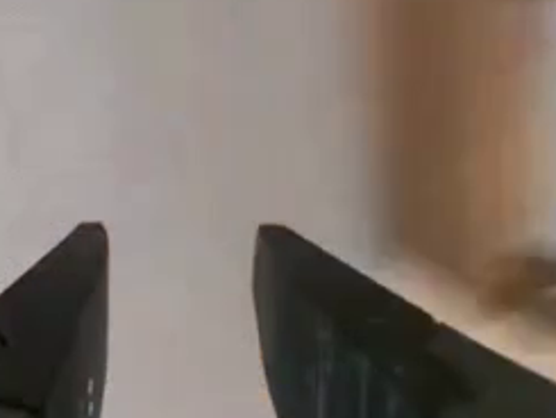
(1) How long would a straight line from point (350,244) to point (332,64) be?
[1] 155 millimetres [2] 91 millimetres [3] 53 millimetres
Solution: 3
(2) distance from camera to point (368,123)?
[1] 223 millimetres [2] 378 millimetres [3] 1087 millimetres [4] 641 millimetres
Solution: 1
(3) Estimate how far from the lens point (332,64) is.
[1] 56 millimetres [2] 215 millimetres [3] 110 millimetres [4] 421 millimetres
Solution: 2
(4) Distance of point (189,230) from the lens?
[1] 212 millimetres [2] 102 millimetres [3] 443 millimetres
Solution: 1
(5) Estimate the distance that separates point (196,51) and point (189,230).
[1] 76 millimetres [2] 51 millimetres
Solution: 2
